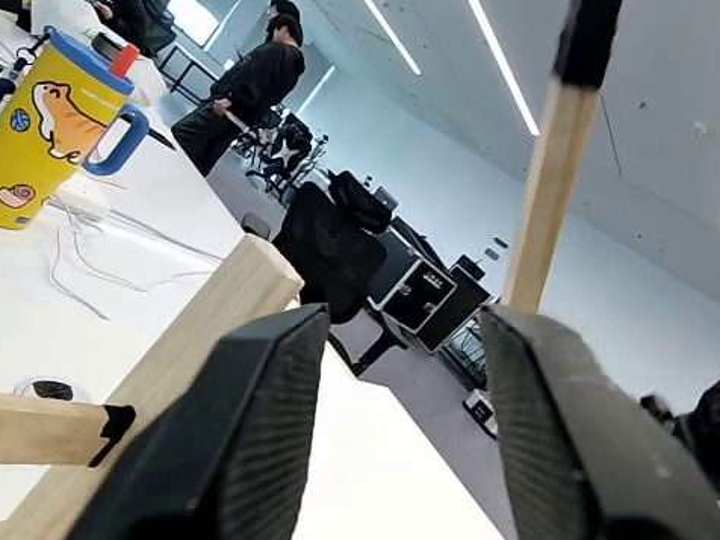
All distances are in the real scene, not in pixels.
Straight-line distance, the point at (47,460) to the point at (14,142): 44.6 centimetres.
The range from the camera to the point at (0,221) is 53.2 centimetres.
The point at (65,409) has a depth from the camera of 18.9 centimetres.
